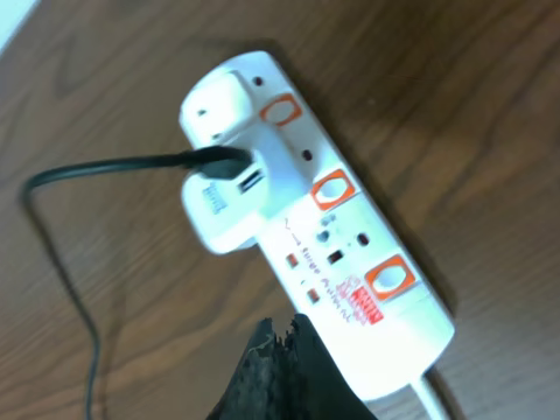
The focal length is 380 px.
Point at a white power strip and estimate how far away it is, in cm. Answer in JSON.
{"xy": [250, 210], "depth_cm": 18.2}
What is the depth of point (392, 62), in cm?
21.0
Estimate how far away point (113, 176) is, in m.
0.30
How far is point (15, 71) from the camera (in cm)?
35.8
